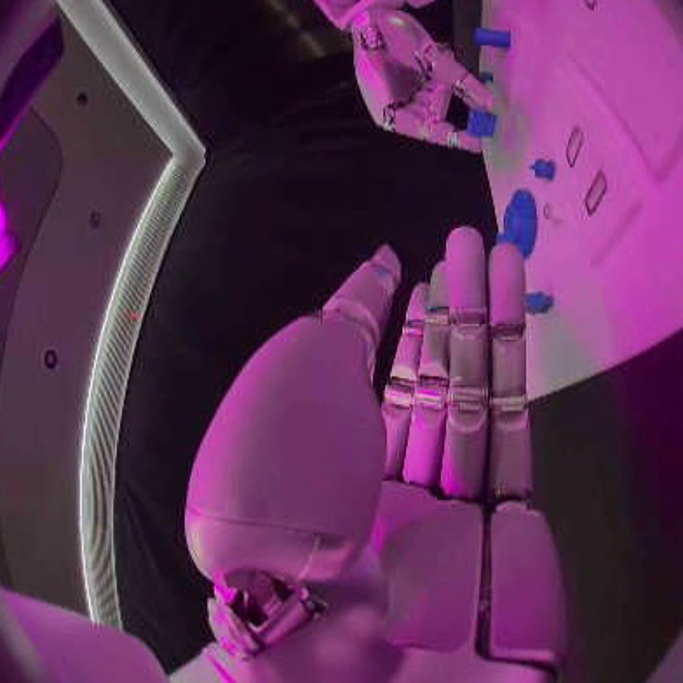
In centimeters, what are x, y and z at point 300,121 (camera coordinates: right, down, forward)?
(-29.7, -119.1, 134.4)

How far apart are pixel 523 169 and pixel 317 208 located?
1.022 meters

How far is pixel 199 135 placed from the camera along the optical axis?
137.8 cm

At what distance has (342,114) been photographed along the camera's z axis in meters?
1.280

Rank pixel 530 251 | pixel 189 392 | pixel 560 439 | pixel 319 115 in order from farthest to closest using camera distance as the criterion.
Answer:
pixel 319 115, pixel 189 392, pixel 530 251, pixel 560 439

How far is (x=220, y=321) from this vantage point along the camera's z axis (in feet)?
3.265

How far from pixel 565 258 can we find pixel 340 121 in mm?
1568

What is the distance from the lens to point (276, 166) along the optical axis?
1.242m

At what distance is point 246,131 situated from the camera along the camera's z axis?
1.465 meters

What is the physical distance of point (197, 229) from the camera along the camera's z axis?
124.7 cm

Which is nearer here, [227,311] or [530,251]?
[530,251]

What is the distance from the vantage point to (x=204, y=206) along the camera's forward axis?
1301 millimetres

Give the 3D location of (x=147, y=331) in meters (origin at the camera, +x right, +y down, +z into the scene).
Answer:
(-1.093, -0.041, 1.094)

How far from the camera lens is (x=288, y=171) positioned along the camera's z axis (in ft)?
3.951

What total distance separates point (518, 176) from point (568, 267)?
125mm

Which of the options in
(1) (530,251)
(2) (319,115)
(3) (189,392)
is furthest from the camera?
(2) (319,115)

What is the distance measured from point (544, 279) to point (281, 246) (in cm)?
104.6

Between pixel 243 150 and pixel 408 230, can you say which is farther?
pixel 243 150

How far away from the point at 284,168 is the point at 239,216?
343 mm

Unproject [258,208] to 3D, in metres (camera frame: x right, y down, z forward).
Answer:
(-0.449, -0.566, 1.165)

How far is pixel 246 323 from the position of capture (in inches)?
37.91

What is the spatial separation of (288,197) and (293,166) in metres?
0.212
